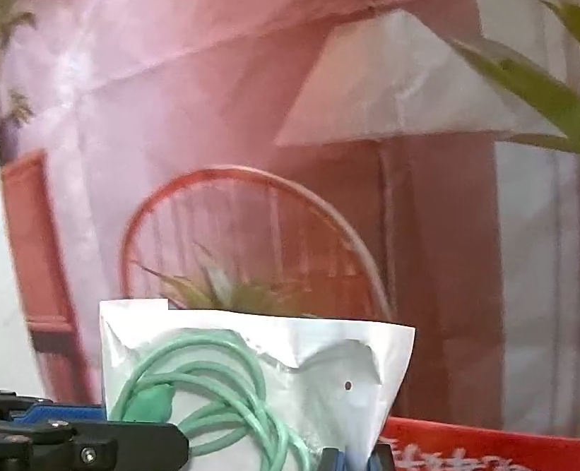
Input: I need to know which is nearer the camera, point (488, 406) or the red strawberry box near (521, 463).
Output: The red strawberry box near (521, 463)
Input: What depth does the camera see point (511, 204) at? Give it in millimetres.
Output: 447 mm
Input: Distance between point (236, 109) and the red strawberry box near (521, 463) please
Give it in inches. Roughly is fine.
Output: 18 in
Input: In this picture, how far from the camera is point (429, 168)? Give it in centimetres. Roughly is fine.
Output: 48 cm
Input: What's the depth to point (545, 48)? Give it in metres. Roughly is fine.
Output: 0.41 m
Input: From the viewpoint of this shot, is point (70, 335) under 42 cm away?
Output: No
